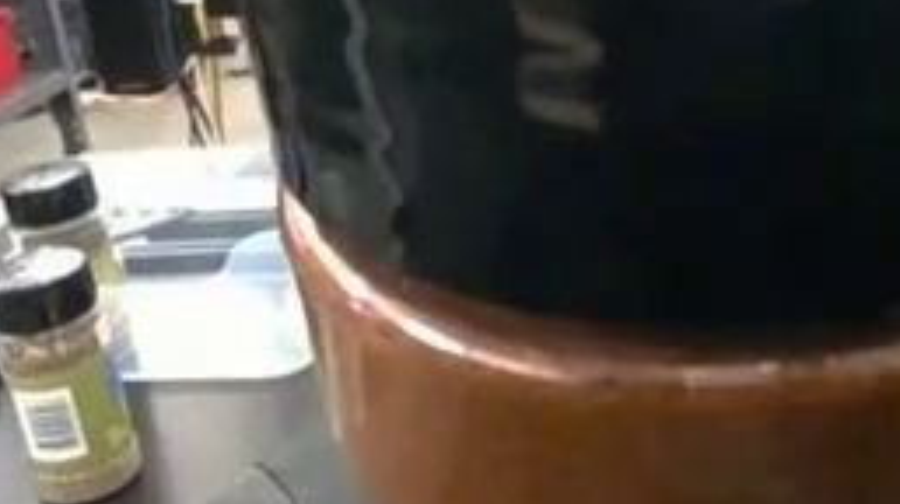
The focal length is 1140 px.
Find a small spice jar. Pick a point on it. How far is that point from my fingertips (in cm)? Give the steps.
Where the fingertips would meet: at (658, 373), depth ≈ 11.0 cm
Small spice jar: at (40, 288), depth ≈ 45.9 cm
Ahead = object depth - fingertip depth = 45.9 - 11.0 = 34.9 cm
Right of the fingertips ≈ -21.8 cm
Down from the fingertips ≈ 2.7 cm
Total distance = √(ahead² + right² + down²) = √(34.9² + (-21.8)² + 2.7²) = 41.2 cm
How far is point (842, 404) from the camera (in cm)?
5.0
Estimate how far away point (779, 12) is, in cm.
4.2
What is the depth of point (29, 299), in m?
0.458
